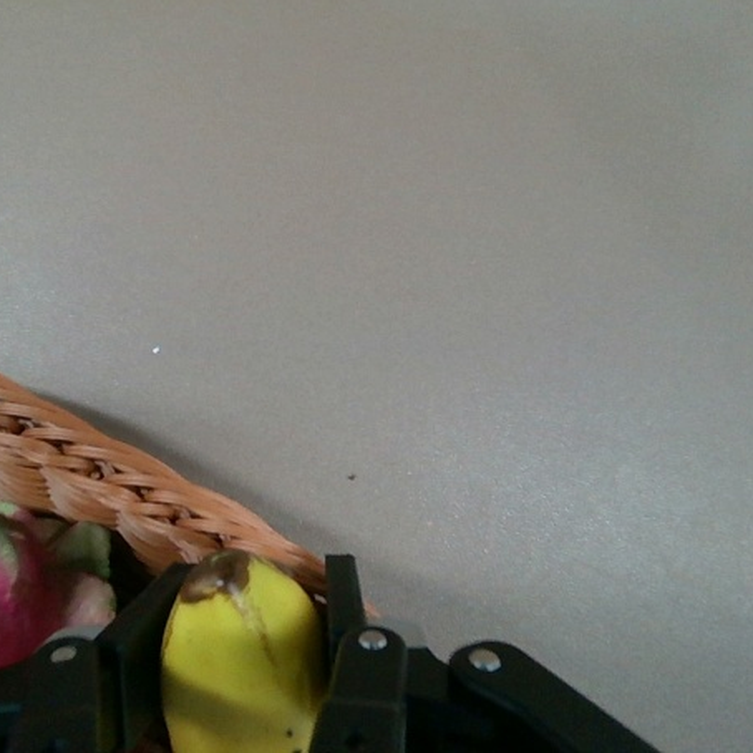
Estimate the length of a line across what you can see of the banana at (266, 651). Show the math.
Actual span ≈ 3.1 cm
Edge pixels: (163, 651), (324, 651)
Span in the image = 324 − 163 = 161 px
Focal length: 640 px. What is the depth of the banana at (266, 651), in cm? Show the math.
Depth = focal length × actual span / span in the image = 640 × 3.1 / 161 = 12.3 cm
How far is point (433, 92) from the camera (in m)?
0.257
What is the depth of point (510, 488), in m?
0.228
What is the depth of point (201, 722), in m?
0.119
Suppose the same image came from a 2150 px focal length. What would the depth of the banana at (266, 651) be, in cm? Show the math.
Depth = focal length × actual span / span in the image = 2150 × 3.1 / 161 = 41.4 cm
